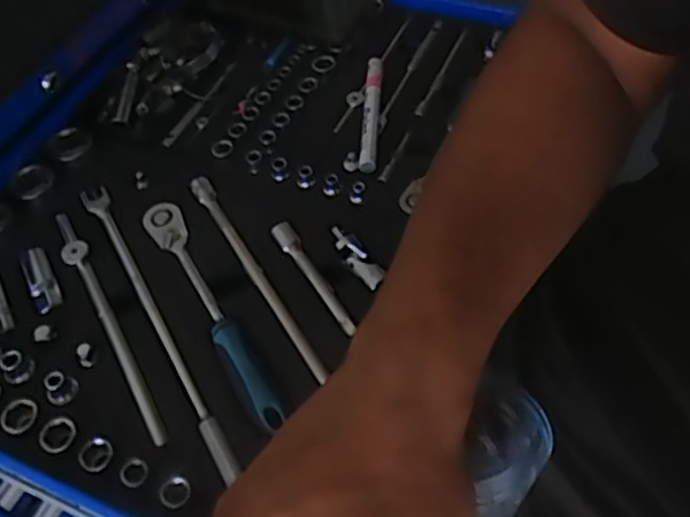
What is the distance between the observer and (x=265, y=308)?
0.530 meters

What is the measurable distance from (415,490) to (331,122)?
45.3 cm

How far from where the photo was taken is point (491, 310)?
289 mm

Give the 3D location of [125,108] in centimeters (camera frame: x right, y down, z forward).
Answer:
(-21.6, -14.8, 67.5)

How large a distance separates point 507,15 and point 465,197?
48.6 centimetres

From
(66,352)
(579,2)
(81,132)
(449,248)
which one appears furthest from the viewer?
(81,132)

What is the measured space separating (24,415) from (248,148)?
28.4 cm

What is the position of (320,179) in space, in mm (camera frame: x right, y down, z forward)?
(-22, -69, 598)

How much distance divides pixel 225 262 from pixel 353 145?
0.164 m

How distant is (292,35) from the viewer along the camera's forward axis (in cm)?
70.8

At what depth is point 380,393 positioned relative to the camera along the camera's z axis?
0.249 meters

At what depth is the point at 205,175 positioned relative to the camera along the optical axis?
61.2 centimetres

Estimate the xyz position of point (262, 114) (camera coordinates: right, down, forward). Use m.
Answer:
(-0.077, -0.135, 0.643)

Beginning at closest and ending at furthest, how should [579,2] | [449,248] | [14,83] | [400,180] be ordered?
[449,248] < [579,2] < [400,180] < [14,83]

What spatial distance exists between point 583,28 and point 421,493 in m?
0.244

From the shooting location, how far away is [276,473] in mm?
245

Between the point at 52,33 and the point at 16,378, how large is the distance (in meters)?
0.712

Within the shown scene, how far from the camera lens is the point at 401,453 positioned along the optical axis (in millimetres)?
237

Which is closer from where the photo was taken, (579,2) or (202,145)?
(579,2)

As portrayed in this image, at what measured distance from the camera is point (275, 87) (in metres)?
0.666

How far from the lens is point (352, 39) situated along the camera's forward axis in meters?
0.696

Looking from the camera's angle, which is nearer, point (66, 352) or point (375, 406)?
point (375, 406)

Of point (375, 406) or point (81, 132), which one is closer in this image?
point (375, 406)
